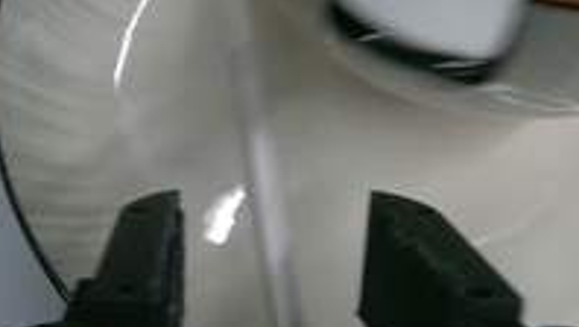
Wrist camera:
I'd like to know which is nearer the camera: the surface at (x=445, y=56) or the saucer near (x=83, y=86).
1: the surface at (x=445, y=56) 2: the saucer near (x=83, y=86)

1

I'd like to know which is nearer the camera: the surface at (x=153, y=199) or the white stick near (x=279, y=278).
1: the white stick near (x=279, y=278) 2: the surface at (x=153, y=199)

2

I'd like to know which is nearer the camera: the surface at (x=173, y=42) or the surface at (x=71, y=162).
1: the surface at (x=173, y=42) 2: the surface at (x=71, y=162)

2

